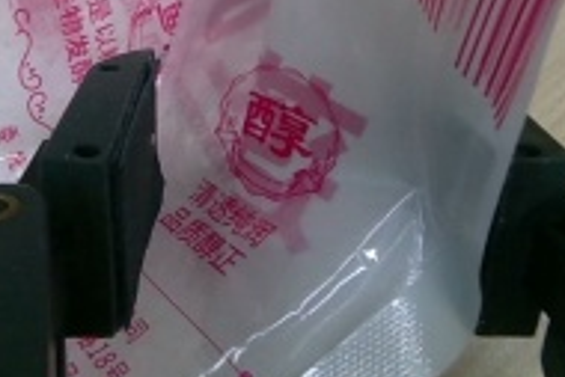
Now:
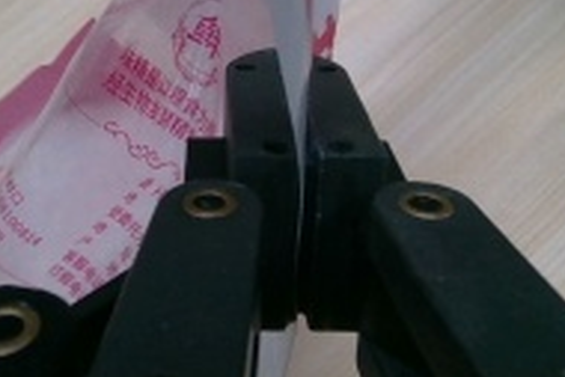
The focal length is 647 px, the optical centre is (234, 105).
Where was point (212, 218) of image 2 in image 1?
on the gripper
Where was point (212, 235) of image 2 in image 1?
on the gripper
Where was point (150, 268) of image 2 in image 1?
on the gripper
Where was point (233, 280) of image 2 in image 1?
on the gripper
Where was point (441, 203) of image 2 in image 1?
on the gripper
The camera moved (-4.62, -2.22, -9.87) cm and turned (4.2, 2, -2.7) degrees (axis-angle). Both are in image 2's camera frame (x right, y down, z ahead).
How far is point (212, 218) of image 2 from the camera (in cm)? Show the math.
In image 1: it moves with the camera, so can't triangulate
Depth ≈ 7.4 cm
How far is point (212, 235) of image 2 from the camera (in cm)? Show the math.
In image 1: it moves with the camera, so can't triangulate
Depth ≈ 7.1 cm
